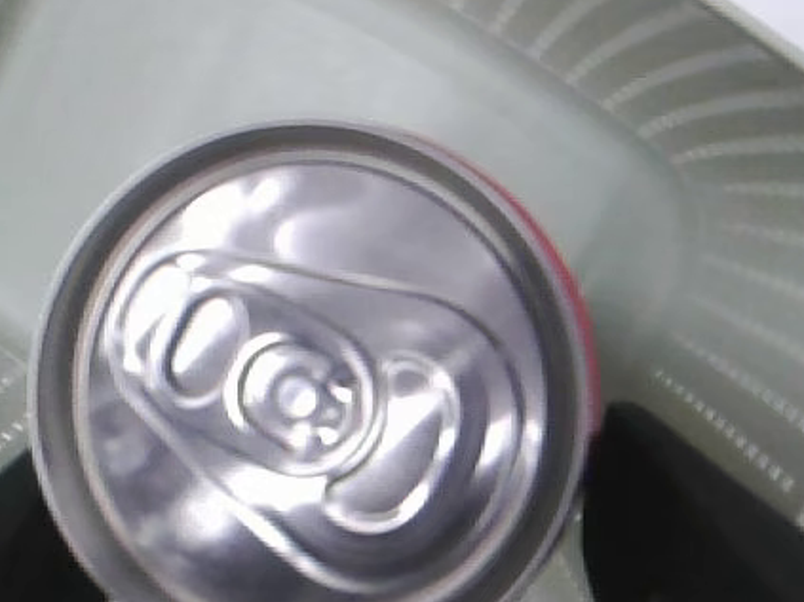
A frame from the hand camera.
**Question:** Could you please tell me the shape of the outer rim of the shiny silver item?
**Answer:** Round, like a circle

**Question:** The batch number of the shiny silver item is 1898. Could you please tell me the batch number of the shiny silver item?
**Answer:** 1898

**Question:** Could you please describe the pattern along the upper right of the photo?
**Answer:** Rows of pale stripes

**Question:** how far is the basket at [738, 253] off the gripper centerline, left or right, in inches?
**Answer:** right 3.3

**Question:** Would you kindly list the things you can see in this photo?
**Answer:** There is a metal drink can with a pull tab, a grey-green container with ridged sides, and black gripper fingers.

